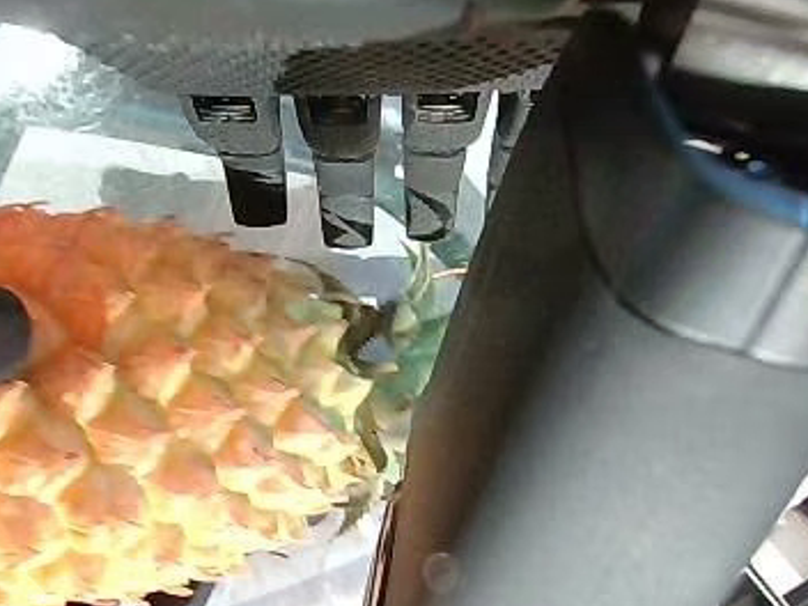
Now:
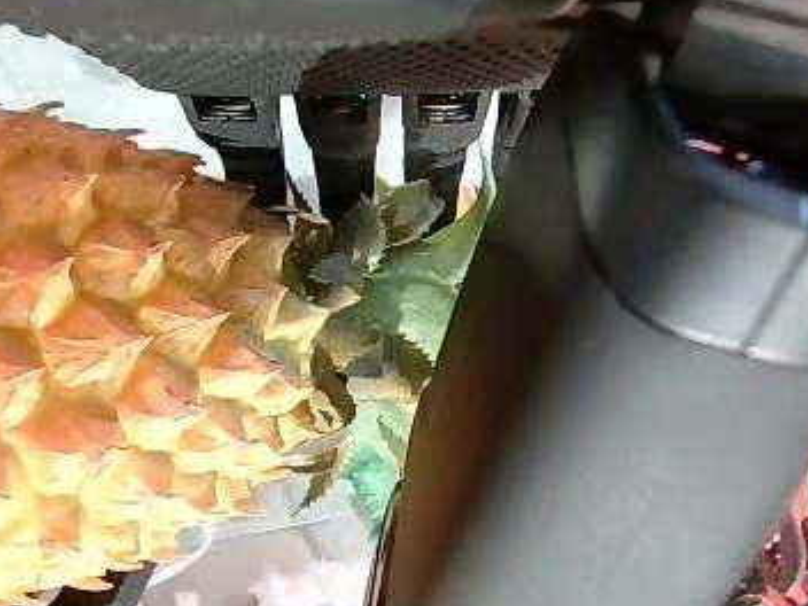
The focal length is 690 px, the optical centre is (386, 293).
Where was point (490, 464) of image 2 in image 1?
on the gripper
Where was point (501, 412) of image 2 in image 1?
on the gripper
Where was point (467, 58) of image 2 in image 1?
on the gripper
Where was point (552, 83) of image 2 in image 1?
on the gripper
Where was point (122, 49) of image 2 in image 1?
on the gripper
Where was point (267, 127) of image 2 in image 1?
on the gripper
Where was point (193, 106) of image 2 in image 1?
on the gripper
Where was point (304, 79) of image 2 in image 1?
on the gripper
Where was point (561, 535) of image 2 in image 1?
on the gripper
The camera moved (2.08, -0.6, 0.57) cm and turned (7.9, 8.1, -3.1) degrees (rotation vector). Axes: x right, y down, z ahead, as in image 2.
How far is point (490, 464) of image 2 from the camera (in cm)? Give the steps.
Same point in image 1: it moves with the camera, so can't triangulate
Depth by eye ≈ 6.5 cm
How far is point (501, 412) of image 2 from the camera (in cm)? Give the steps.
Same point in image 1: it moves with the camera, so can't triangulate
Depth by eye ≈ 6.3 cm
